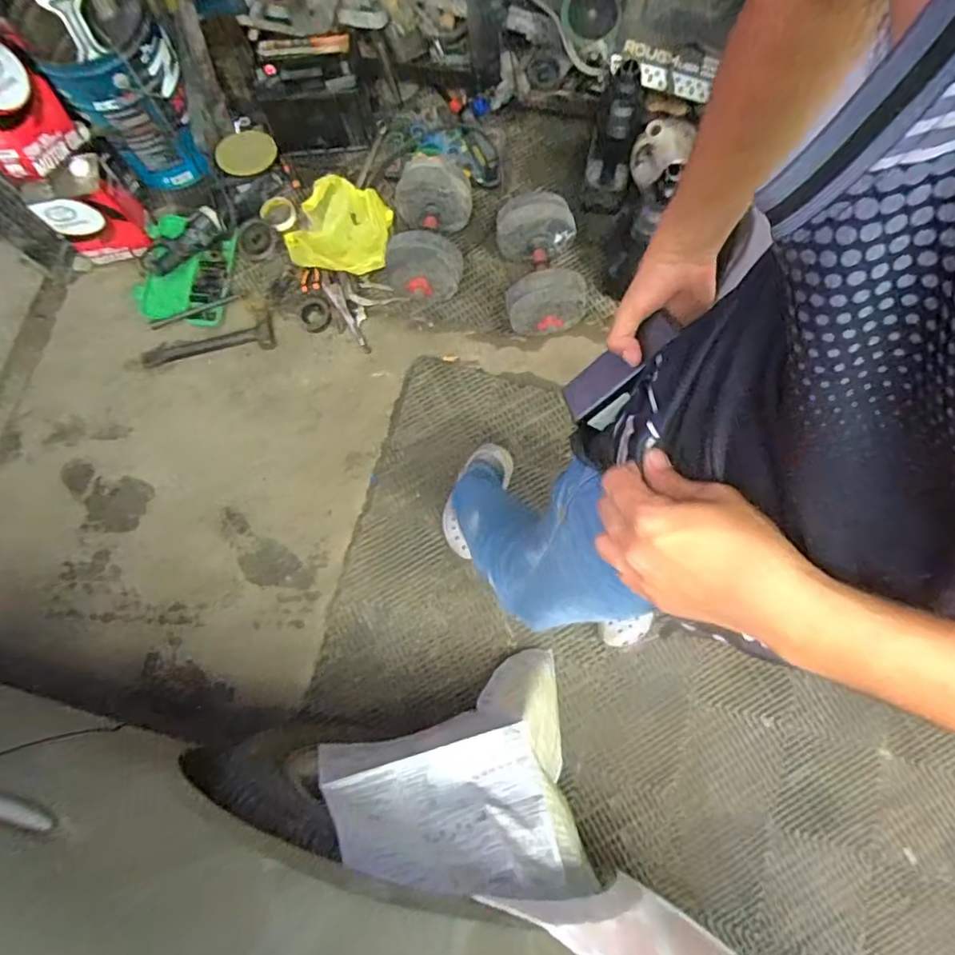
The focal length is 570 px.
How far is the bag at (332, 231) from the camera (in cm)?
144.1
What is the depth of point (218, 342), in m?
1.44
